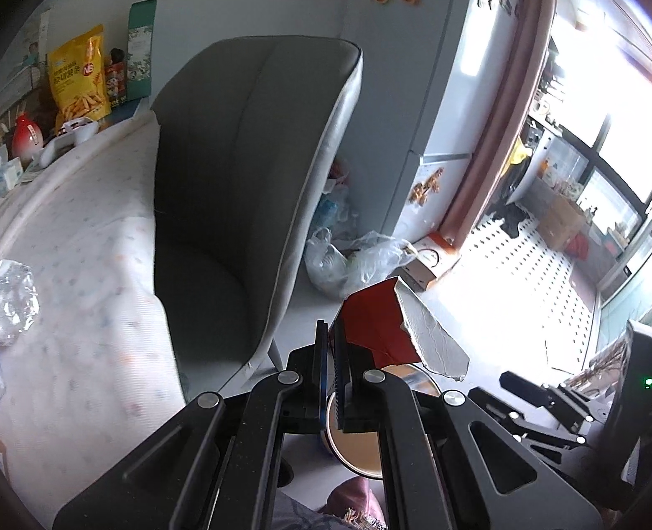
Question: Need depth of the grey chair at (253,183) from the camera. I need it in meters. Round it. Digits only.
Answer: 0.34

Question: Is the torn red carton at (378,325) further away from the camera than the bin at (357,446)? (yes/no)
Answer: no

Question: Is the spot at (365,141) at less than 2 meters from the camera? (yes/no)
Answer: yes

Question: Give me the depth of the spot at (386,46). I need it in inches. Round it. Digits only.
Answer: 24

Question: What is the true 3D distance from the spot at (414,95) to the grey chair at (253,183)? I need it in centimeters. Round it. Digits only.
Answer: 63

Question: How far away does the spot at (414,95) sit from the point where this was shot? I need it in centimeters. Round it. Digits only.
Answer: 64

